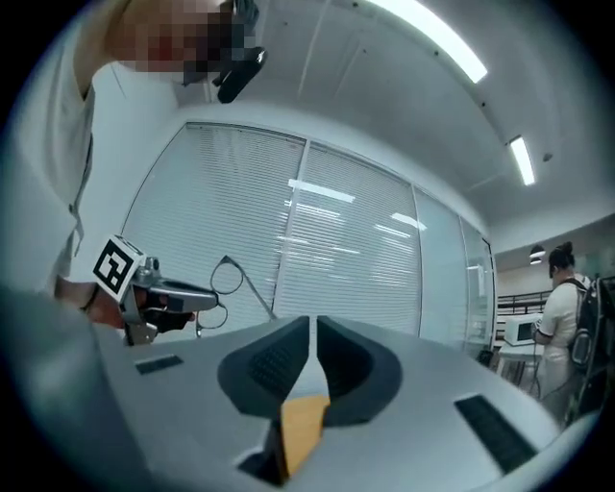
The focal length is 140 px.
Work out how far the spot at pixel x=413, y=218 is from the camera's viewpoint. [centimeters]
113.4 centimeters
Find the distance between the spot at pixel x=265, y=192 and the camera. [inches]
32.3 inches
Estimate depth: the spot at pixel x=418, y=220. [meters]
1.137 meters
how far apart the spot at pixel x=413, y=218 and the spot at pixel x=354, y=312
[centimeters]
98.5 centimeters
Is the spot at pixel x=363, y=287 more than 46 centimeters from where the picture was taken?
Yes
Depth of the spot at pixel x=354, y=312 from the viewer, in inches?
31.6 inches
